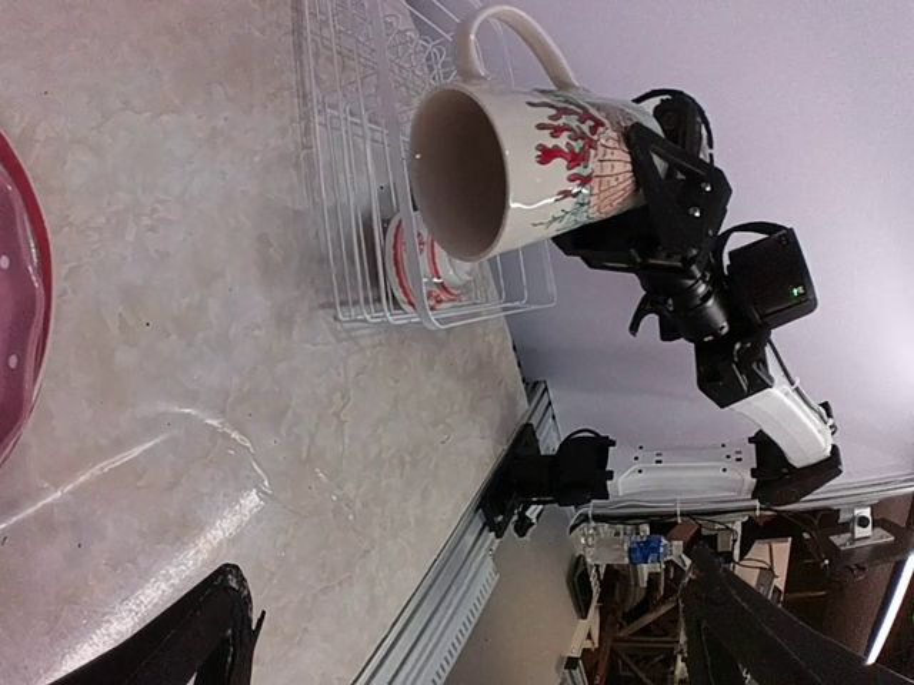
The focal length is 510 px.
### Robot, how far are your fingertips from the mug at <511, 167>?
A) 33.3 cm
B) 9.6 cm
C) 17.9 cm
C)

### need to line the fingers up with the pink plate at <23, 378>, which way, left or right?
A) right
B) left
B)

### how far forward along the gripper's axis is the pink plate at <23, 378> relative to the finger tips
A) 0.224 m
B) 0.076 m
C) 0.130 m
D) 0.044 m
B)

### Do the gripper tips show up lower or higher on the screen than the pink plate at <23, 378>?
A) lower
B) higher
A)

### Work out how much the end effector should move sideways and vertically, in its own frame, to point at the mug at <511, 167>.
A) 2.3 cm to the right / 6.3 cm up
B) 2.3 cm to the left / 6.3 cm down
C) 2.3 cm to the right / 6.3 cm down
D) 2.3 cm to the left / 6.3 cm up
A)

